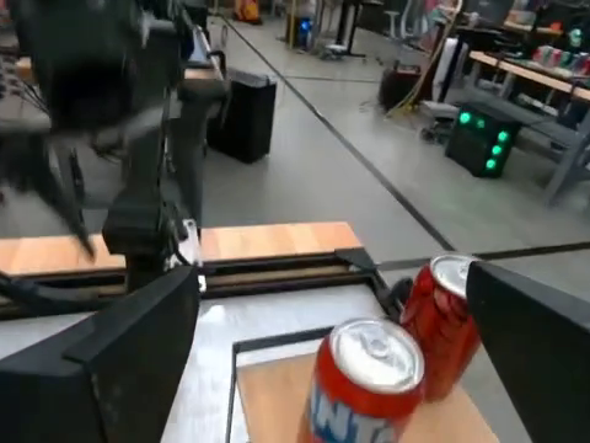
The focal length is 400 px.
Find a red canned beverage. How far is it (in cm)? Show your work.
Location: (366, 382)
Opposite edges: (312, 380), (422, 380)
Apparent size = 422 − 312 = 110 px
Actual size ≈ 6.3 cm
Depth = focal length × actual size ÷ apparent size = 400 × 6.3 ÷ 110 = 22.9 cm
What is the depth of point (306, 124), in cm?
364.7
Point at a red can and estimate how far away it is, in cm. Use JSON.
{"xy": [438, 321], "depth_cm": 29.7}
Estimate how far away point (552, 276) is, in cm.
210.5
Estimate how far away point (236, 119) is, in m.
2.730
